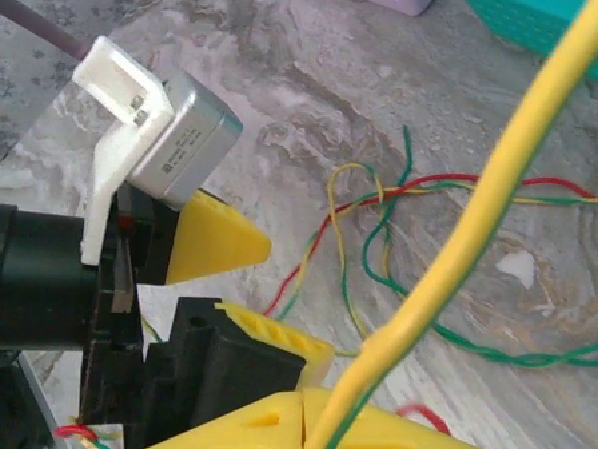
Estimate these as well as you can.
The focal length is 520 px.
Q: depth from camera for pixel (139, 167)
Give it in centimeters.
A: 18.3 centimeters
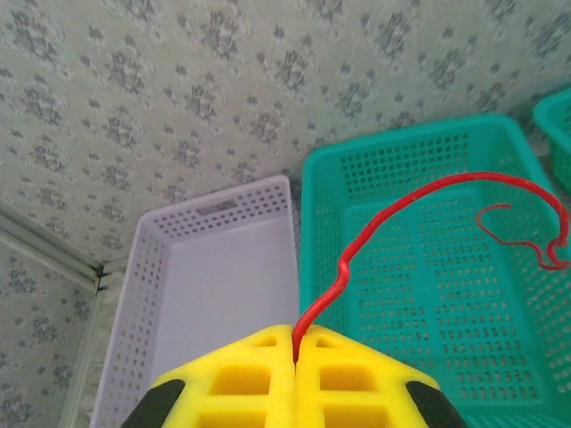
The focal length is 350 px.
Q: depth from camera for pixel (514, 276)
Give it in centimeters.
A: 40.3 centimeters
